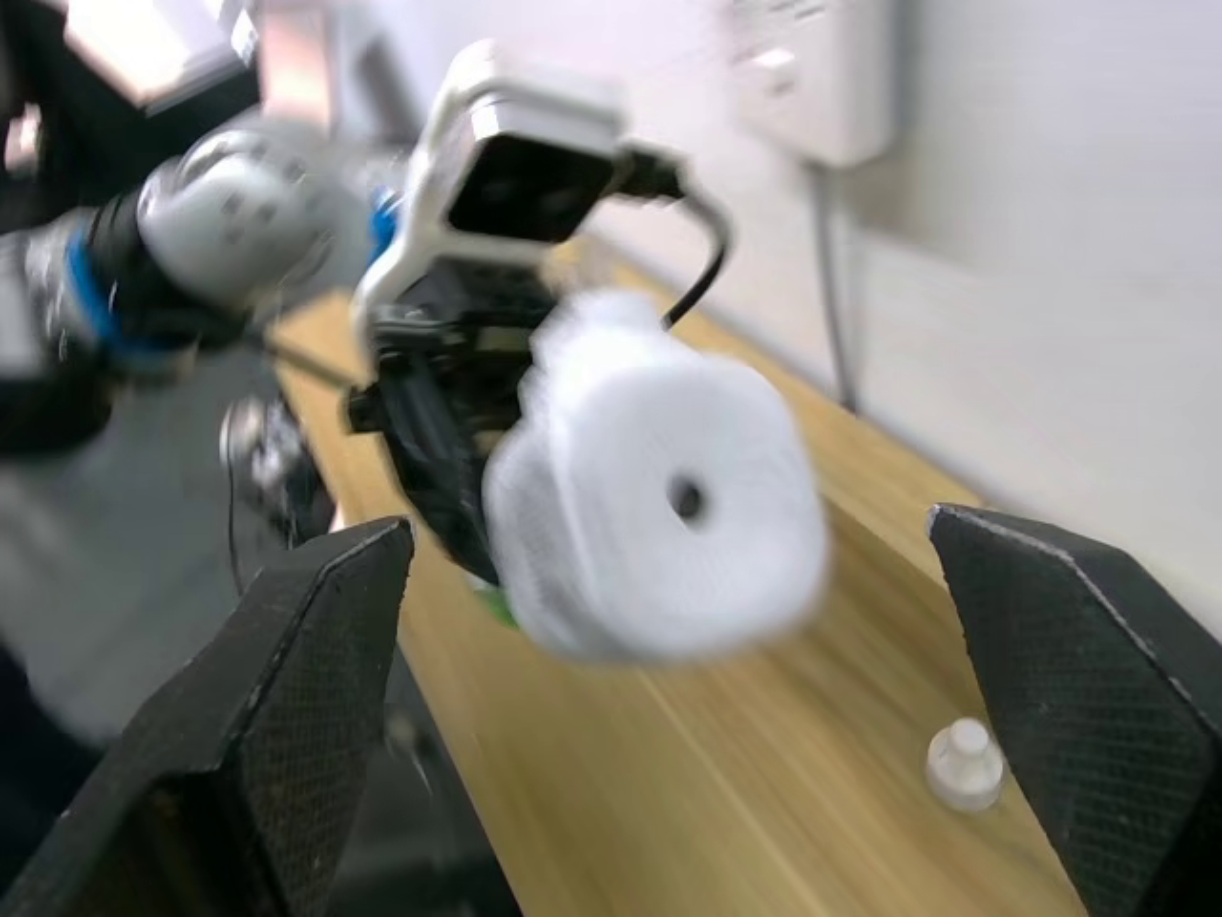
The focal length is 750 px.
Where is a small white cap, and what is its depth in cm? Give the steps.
Pixel: (965, 768)
Endpoints: (965, 719), (965, 810)
Size in pixels = 810 − 719 = 91 px
Real size ≈ 3.4 cm
Distance from the camera = focal length × real size / size in pixels = 750 × 3.4 / 91 = 28.0 cm
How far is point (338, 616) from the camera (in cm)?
7.7
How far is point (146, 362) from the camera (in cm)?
29.0
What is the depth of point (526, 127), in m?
0.18
